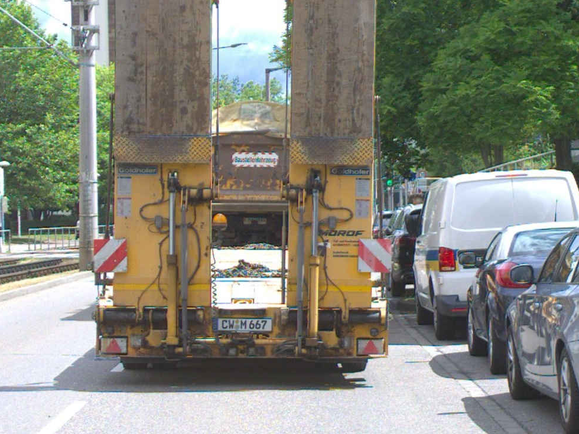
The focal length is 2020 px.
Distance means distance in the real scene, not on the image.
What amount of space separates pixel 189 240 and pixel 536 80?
11069 mm

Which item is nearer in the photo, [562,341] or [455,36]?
[562,341]

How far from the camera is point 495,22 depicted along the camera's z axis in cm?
2932

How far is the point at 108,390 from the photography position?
17229mm

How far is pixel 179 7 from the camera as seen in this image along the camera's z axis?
16921 millimetres

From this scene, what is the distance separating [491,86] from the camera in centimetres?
2752

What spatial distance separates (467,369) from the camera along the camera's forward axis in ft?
64.7

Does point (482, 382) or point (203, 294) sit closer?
point (203, 294)

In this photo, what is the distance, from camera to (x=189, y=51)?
55.6ft

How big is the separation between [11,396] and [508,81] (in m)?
12.4

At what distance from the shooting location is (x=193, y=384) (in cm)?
1785

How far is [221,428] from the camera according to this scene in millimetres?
14324

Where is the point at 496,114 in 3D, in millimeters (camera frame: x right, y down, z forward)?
(2826, -1394, 27701)

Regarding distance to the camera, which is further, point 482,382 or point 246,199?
point 246,199

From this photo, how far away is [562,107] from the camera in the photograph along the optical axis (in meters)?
27.1

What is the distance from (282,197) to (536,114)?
3.67m

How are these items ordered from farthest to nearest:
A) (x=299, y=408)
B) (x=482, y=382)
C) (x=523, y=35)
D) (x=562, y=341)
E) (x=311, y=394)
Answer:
(x=523, y=35) > (x=482, y=382) > (x=311, y=394) > (x=299, y=408) > (x=562, y=341)

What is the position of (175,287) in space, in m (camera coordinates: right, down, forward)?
(-0.96, 0.60, 17.10)

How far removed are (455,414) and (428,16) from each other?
14.4 m

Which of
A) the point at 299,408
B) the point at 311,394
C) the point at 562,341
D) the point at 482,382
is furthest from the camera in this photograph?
the point at 482,382

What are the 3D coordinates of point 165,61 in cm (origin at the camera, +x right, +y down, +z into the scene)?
(-104, -129, 1693)

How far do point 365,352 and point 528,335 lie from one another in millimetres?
1545

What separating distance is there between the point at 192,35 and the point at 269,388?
3112mm
